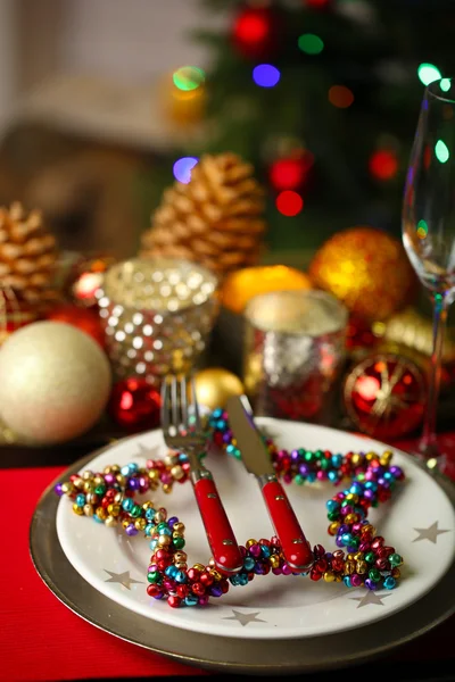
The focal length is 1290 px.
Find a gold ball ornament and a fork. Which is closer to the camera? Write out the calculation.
Gold ball ornament: at (365, 272), depth ~ 112.7 cm
Fork: at (199, 474), depth ~ 84.7 cm
Compare the depths: 84.7 < 112.7
Closer: fork
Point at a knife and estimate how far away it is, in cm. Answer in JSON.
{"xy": [270, 484], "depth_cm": 83.2}
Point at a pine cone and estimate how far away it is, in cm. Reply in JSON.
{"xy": [211, 217], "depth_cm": 119.6}
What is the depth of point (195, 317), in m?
1.02
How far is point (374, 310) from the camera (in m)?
1.14
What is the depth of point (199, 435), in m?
0.92
